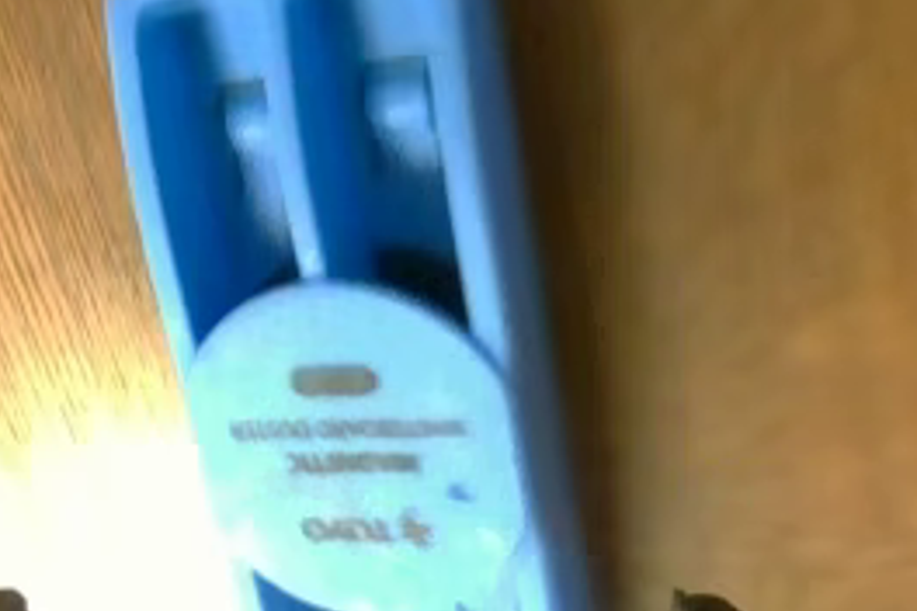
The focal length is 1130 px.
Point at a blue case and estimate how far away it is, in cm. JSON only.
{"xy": [307, 46], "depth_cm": 15.5}
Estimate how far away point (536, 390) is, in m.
0.171
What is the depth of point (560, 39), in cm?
16.7
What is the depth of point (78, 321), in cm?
20.0
